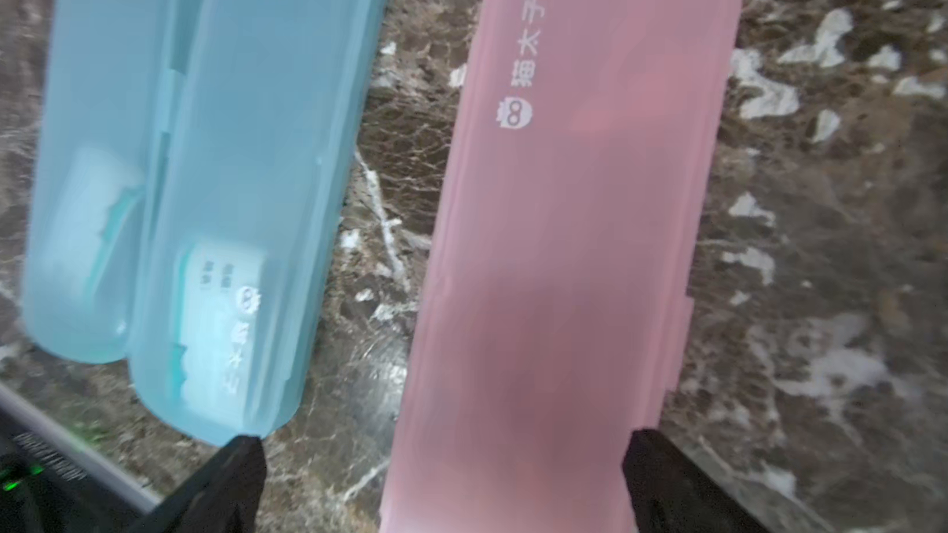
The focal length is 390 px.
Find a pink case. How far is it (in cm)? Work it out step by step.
Location: (552, 330)
Opposite edges: (433, 241), (684, 289)
Size in pixels = sqrt((684 - 433)**2 + (289 - 241)**2) = 256 px
Real size ~ 7.3 cm
Distance from the camera = focal length * real size / size in pixels = 390 * 7.3 / 256 = 11.1 cm
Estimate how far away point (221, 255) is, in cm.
15.0
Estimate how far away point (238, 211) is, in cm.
15.0
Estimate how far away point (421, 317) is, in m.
0.129
